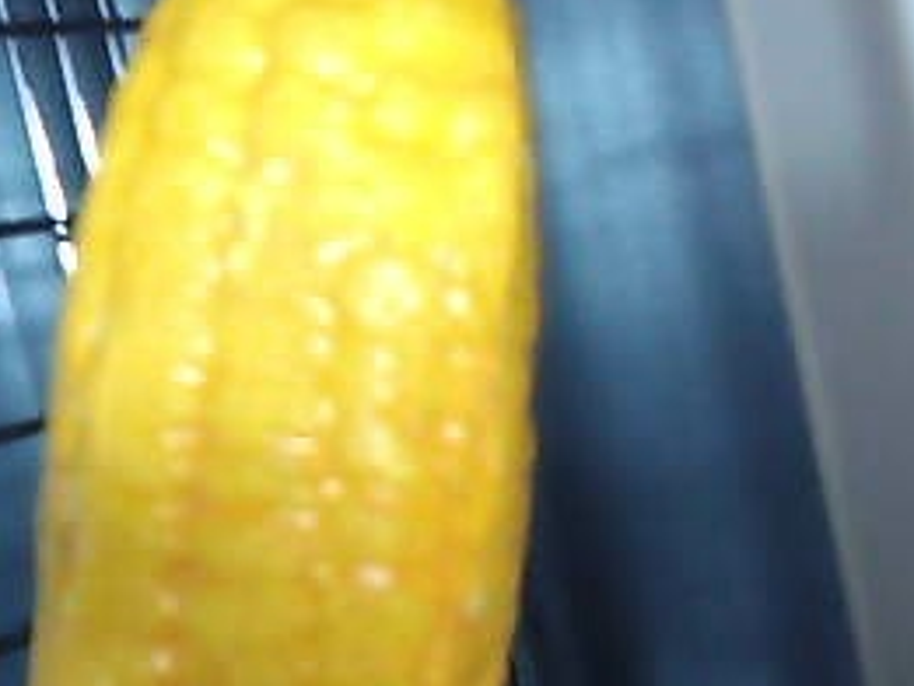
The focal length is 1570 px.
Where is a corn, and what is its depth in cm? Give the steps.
Position in the image: (281, 530)
Edges: (41, 585), (513, 621)
Apparent span = sqrt((513 - 41)^2 + (621 - 585)^2) = 473 px
Real span: about 3.0 cm
Distance = focal length * real span / apparent span = 1570 * 3.0 / 473 = 10.0 cm
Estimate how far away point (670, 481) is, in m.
0.291
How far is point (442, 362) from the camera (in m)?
0.097
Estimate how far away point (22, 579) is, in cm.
26.0
